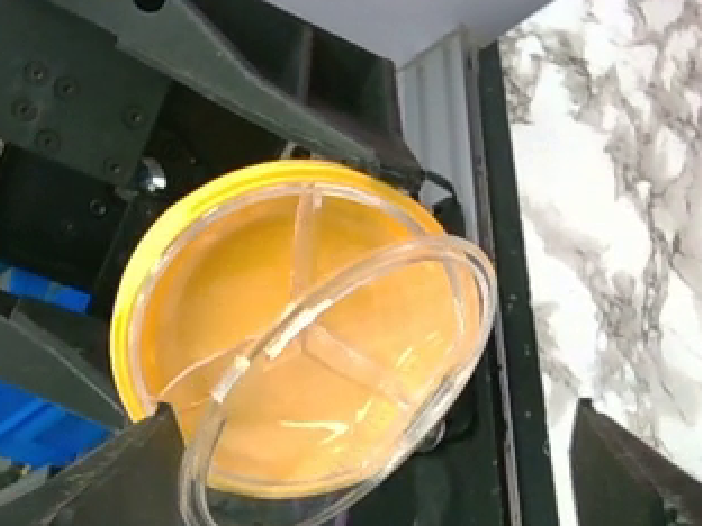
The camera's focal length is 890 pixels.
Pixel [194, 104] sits 25.3 centimetres from the camera.
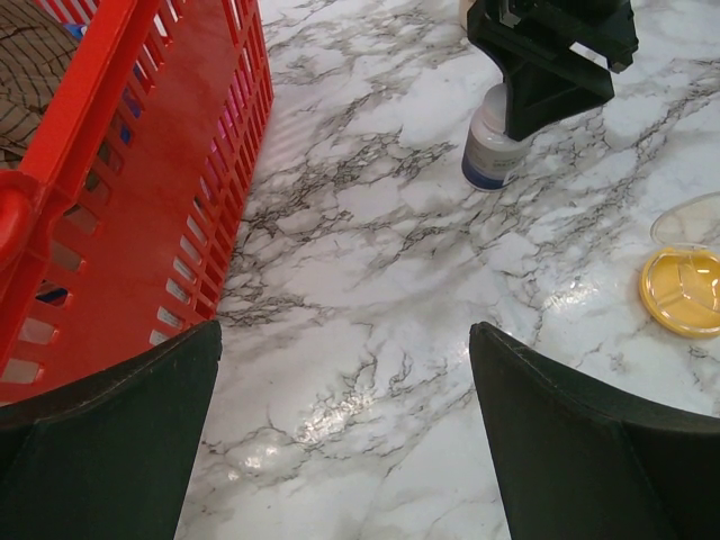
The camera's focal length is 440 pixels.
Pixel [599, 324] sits 35.0 centimetres from the camera.
